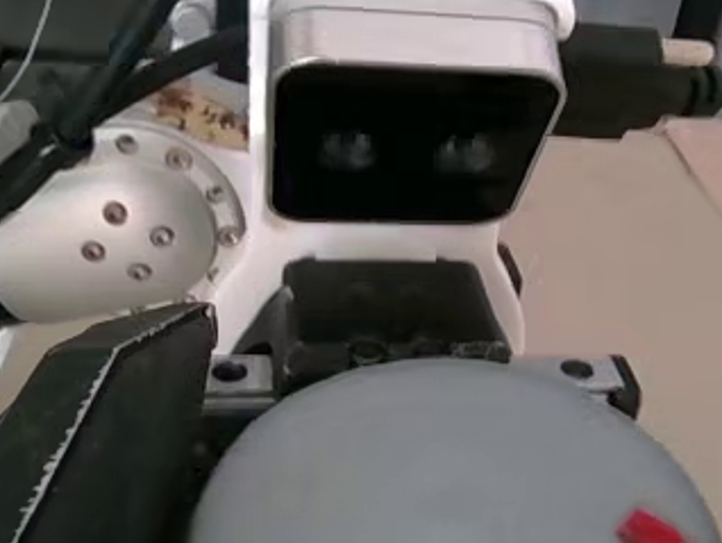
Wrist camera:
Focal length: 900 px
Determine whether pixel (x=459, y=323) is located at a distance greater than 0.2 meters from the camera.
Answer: No.
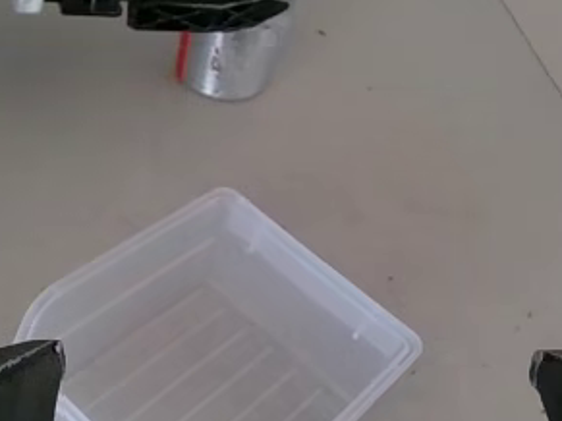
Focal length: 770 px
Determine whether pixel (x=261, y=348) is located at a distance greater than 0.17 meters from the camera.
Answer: Yes.
